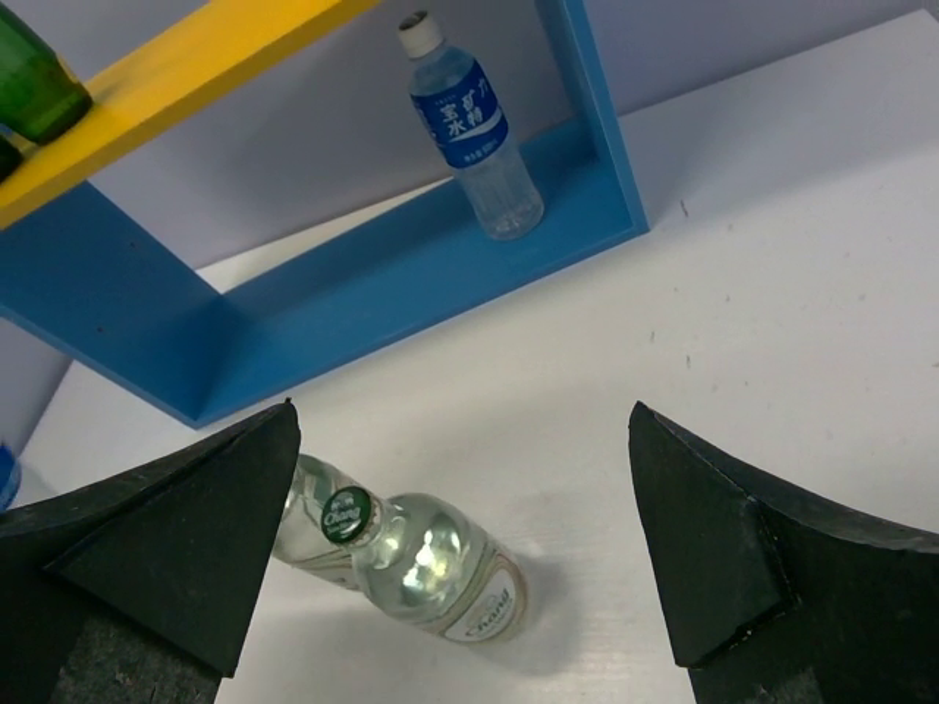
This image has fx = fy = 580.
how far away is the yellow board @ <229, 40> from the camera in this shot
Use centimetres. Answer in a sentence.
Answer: The yellow board @ <229, 40> sits 39.8 centimetres from the camera.
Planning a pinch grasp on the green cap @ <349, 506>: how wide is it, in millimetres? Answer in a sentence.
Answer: The green cap @ <349, 506> measures 27 millimetres across.
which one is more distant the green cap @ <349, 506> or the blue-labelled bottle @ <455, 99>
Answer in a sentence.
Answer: For the green cap @ <349, 506> versus the blue-labelled bottle @ <455, 99>, the deeper object is the blue-labelled bottle.
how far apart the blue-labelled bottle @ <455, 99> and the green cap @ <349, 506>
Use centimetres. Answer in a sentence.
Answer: Measured point to point, the blue-labelled bottle @ <455, 99> and the green cap @ <349, 506> are 32.6 centimetres apart.
